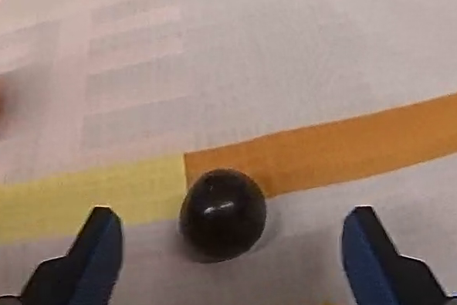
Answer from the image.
How wide is the loose dark plum at (221,215), so I know how far to open the claw, in mm? Return JSON. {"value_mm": 25}
